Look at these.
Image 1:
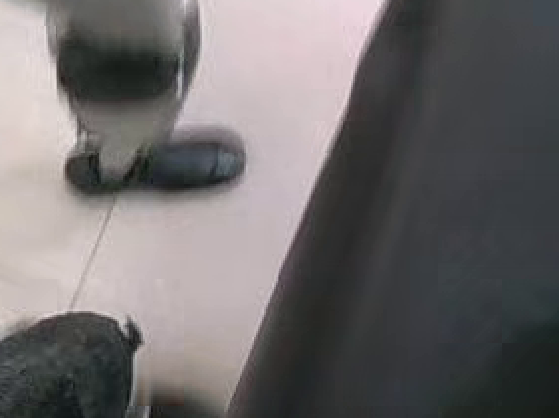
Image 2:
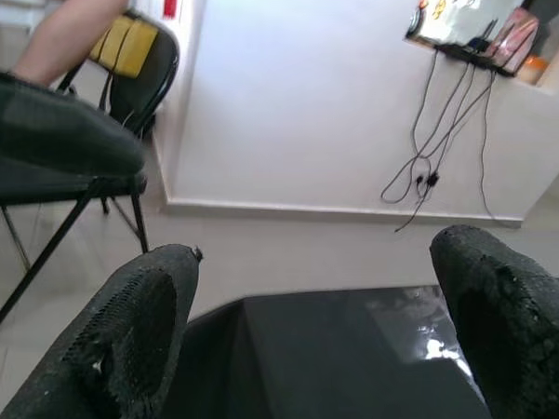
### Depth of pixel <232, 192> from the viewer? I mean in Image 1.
0.824 meters

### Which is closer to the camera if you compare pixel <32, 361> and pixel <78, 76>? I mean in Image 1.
Pixel <32, 361>

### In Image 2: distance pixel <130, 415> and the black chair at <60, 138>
0.105 meters

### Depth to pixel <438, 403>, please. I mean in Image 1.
0.123 meters

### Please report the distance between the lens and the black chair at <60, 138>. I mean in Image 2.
0.134 meters

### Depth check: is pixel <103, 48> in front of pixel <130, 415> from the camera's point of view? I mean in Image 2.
No

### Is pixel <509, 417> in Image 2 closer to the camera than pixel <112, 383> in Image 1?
Yes

